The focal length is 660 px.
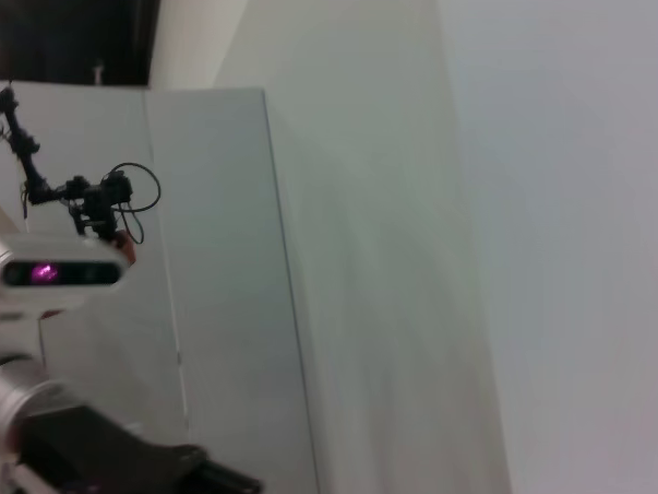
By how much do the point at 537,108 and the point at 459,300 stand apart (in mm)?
234

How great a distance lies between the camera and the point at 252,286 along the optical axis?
123.7cm

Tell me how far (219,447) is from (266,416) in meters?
0.098

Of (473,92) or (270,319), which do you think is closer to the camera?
(473,92)

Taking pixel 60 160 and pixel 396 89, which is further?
pixel 60 160

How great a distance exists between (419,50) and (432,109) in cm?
7.1

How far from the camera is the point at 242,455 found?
3.913 feet

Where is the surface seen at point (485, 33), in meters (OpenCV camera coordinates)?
(0.145, -0.198, 0.618)

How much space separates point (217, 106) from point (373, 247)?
1.679 feet

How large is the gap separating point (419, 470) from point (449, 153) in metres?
0.411

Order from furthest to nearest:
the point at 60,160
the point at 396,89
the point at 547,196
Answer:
1. the point at 60,160
2. the point at 396,89
3. the point at 547,196

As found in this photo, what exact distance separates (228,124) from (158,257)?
0.284 m

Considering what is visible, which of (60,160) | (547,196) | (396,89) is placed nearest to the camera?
(547,196)

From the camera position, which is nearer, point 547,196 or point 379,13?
point 547,196

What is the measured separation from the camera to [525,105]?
576 mm

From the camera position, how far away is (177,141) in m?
1.213

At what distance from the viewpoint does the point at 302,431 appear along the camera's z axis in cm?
123.7

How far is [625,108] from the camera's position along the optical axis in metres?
0.477

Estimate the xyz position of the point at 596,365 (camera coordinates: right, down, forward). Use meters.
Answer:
(0.212, 0.094, 0.525)

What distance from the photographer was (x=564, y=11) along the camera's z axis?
0.525 m

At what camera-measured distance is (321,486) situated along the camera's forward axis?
48.70 inches

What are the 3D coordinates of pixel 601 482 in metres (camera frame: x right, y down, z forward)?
(0.218, 0.188, 0.530)

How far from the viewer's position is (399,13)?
779mm
